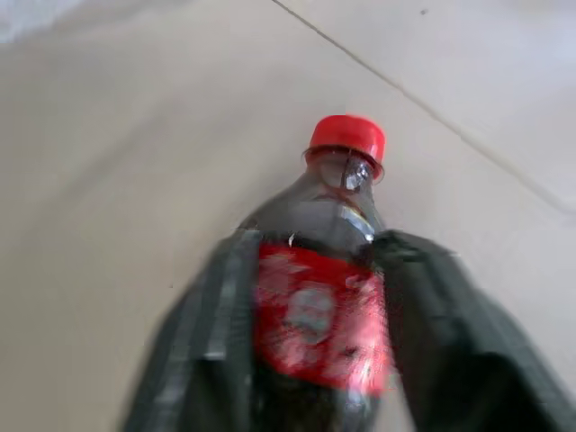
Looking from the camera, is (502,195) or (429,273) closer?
(429,273)

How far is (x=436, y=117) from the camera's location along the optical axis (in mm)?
177

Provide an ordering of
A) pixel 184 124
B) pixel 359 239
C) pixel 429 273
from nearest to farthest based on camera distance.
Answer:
1. pixel 429 273
2. pixel 359 239
3. pixel 184 124

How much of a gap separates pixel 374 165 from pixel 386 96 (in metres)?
0.078

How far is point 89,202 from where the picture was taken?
14.4 centimetres

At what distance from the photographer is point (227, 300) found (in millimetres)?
66

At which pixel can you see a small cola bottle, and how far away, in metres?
(346,193), 0.108 metres

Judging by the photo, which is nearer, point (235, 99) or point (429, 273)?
point (429, 273)

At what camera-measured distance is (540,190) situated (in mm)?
170

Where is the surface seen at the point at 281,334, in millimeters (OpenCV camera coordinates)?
(0, 29, 86)

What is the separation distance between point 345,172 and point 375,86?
0.090 metres

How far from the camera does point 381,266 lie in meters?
0.088

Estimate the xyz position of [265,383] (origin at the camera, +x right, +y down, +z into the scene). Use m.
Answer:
(-0.004, 0.039, 0.081)

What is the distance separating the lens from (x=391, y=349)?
3.25 inches

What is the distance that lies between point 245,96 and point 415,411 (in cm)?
14.4

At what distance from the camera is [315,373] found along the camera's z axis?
0.083 m

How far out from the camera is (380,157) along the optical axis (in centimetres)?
11.9

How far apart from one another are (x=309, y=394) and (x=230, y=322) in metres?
0.033
